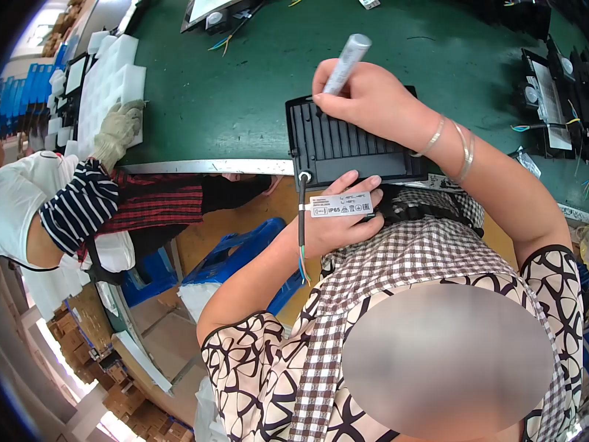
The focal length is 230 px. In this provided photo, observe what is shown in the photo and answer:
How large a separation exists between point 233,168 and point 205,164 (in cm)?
6.2

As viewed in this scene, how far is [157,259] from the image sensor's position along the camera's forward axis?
4.550ft

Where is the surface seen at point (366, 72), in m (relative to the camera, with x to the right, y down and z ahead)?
(0.060, -0.133, 0.162)

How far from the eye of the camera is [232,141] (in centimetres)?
34.4

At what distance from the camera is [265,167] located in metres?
0.331

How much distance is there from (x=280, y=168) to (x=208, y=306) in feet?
0.787

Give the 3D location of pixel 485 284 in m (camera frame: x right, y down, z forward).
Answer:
(0.148, 0.051, 0.124)

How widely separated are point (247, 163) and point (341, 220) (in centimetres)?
17.3

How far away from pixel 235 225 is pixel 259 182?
1.854 feet

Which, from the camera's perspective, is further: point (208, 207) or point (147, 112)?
point (208, 207)

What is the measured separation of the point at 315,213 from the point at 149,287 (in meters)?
1.579

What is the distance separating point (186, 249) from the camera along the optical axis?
157.8cm

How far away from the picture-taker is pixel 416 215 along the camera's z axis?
0.280 meters

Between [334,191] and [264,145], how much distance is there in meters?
0.140

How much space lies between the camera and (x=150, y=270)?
1.310m

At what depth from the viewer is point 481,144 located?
0.486 feet

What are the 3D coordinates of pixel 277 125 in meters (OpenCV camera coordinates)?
(-0.028, -0.142, 0.319)

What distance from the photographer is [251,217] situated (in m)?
1.294

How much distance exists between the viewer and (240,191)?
85.9cm
